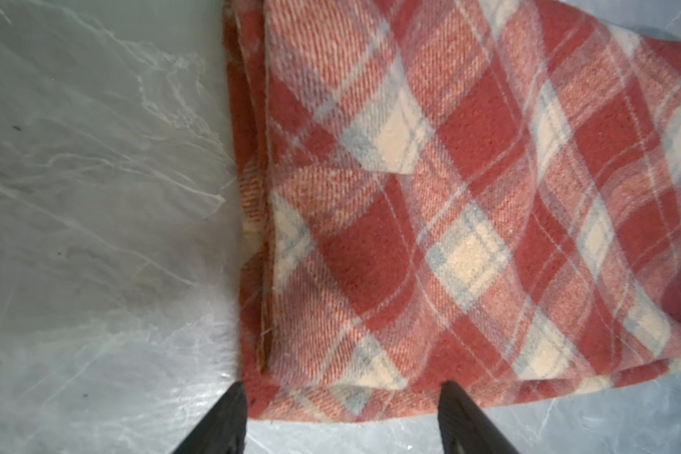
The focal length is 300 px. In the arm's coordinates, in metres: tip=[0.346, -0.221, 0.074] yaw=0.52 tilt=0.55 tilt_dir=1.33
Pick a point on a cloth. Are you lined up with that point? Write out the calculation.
Cloth: at (472, 138)
Going straight down, the gripper lands at: (312, 355)
Offset right in the image ≈ 0.083 m
Offset up in the image ≈ 0.088 m
Image right, in the arm's axes = (cos(yaw), sin(yaw)) = (cos(0.52), sin(0.52)) = (0.868, 0.497)
Image up, in the arm's axes = (-sin(yaw), cos(yaw)) = (-0.497, 0.868)
Move = offset right × image right + offset up × image up = 0.083 × (0.868, 0.497) + 0.088 × (-0.497, 0.868) = (0.028, 0.118) m
Target = tip + move = (0.346, -0.221) + (0.028, 0.118) = (0.374, -0.103) m
Distance to move = √(0.028² + 0.118²) = 0.121 m
Lined up (within 0.02 m)? 0.121 ≥ 0.02, so no
